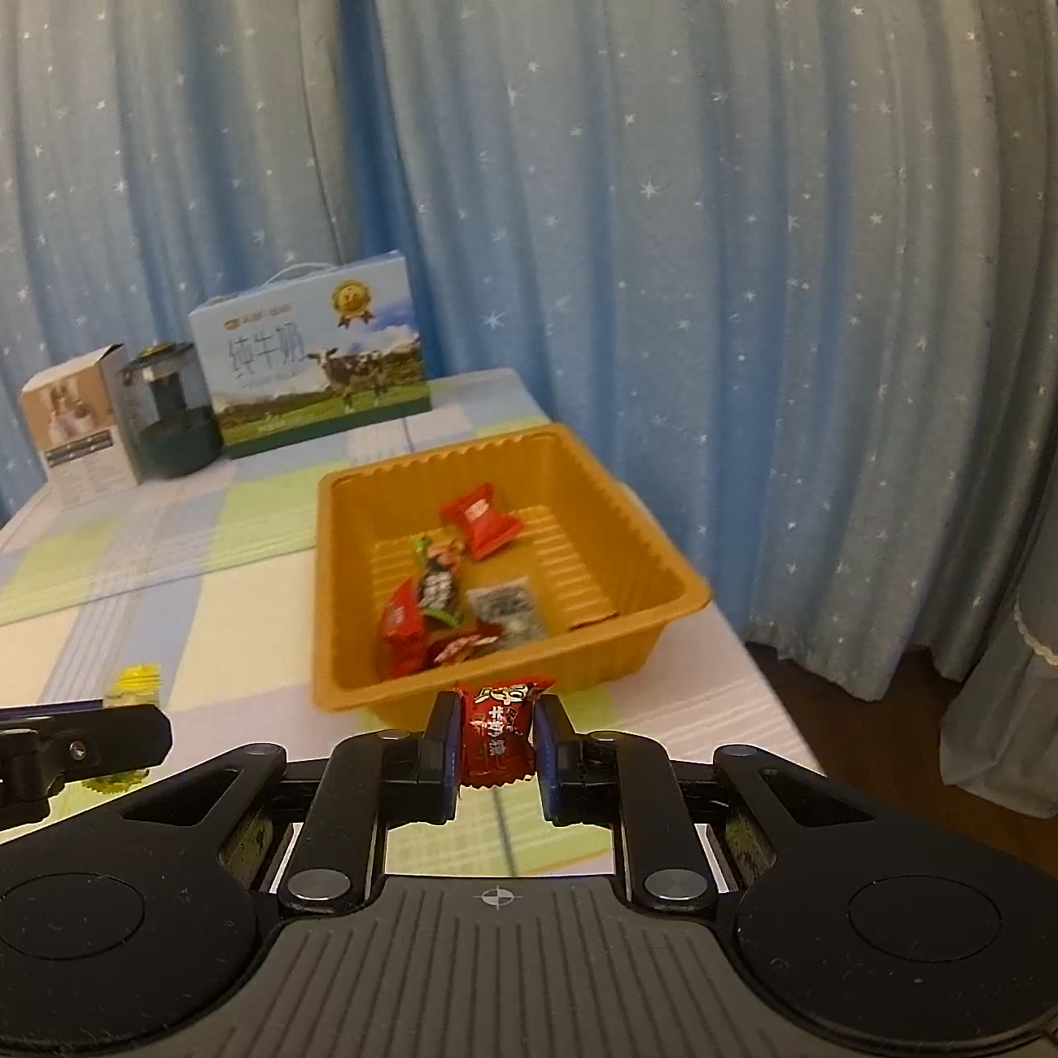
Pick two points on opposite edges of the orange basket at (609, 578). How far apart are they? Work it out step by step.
Physical size: about 21.6 cm
Opposite edges: (315, 614), (663, 533)
Apparent size = sqrt((663 - 315)^2 + (614 - 533)^2) = 357 px
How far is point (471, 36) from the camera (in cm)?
62.9
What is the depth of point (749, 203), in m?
0.758
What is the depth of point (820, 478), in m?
1.026
